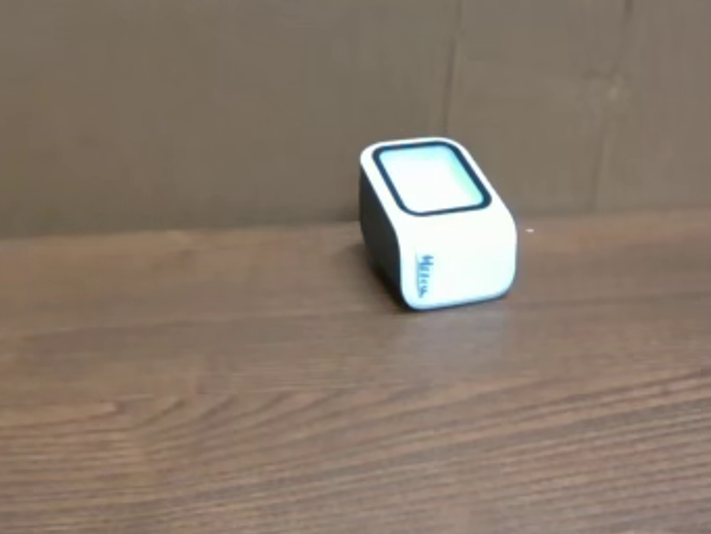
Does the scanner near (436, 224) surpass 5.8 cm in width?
yes
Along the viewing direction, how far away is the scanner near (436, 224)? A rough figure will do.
~47 cm
